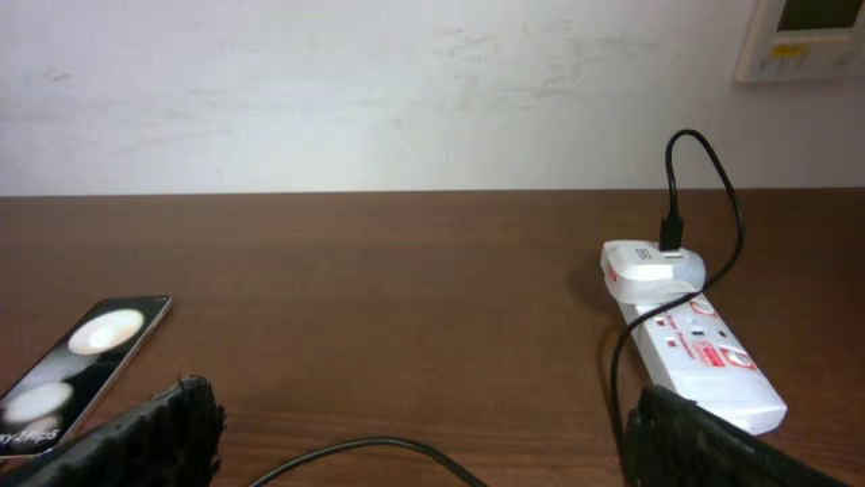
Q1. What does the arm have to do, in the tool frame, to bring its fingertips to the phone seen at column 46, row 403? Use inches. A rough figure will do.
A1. left by 11, then down by 6, then forward by 6

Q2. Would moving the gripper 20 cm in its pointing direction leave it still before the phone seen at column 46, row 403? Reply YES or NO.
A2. NO.

